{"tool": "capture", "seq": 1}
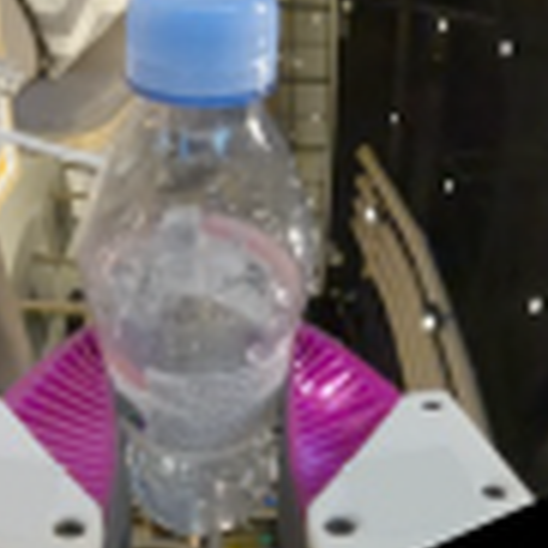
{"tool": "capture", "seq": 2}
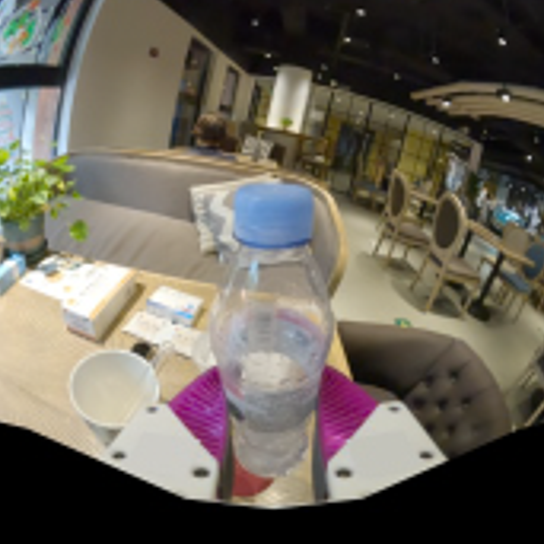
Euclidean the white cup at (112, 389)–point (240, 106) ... 21.3 ft.
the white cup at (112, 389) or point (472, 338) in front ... The white cup at (112, 389).
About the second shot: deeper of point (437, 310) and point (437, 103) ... Point (437, 103).
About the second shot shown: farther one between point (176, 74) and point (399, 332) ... Point (176, 74).
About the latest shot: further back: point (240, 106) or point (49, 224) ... Point (240, 106).
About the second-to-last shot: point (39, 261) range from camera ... 8.4 ft.
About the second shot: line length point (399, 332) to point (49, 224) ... 5.1 ft.
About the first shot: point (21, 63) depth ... 3.1 ft.
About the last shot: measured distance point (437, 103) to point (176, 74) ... 16.2 ft.
